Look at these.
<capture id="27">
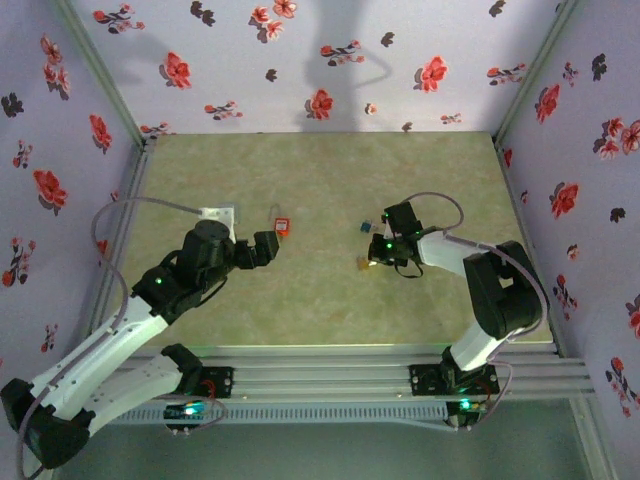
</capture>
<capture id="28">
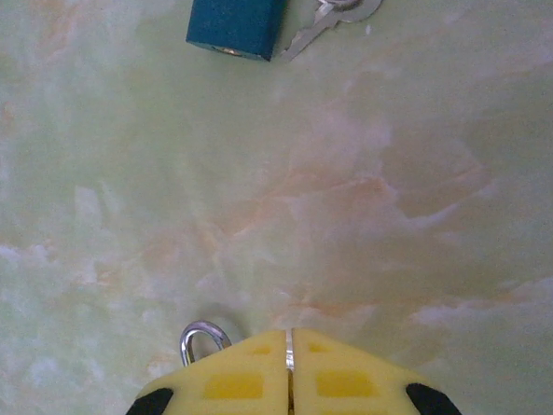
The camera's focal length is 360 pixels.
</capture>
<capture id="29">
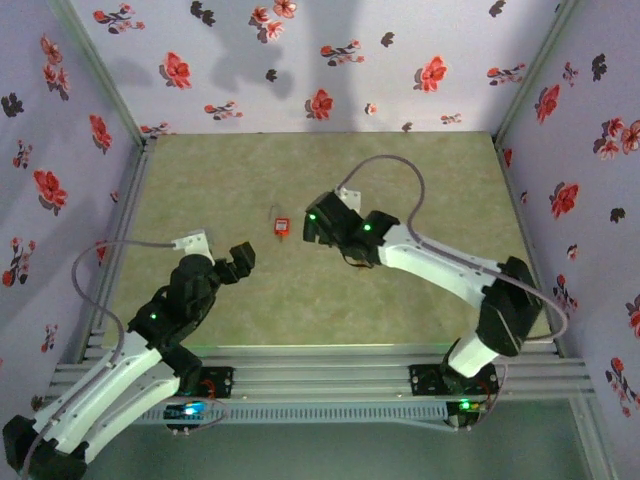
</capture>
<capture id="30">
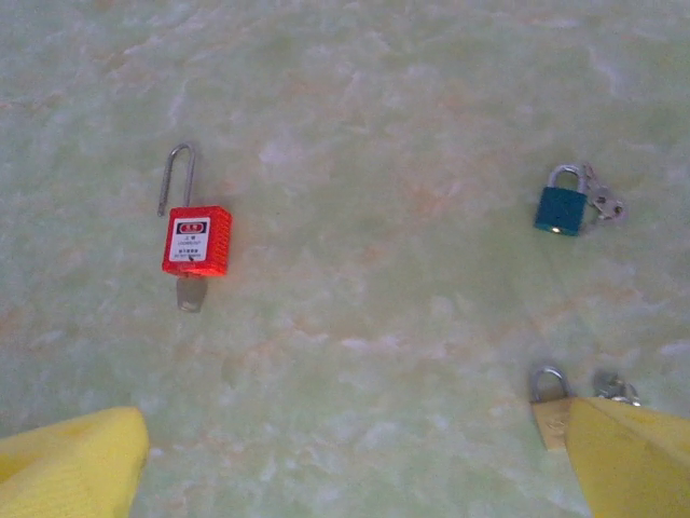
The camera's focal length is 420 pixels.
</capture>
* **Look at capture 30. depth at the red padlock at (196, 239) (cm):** 28.0
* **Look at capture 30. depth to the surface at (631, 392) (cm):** 22.4
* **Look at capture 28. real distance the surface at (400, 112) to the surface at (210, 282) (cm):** 7.5
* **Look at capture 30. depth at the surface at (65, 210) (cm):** 33.8
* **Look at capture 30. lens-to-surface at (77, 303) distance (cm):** 31.4
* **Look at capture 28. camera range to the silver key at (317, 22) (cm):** 9.2
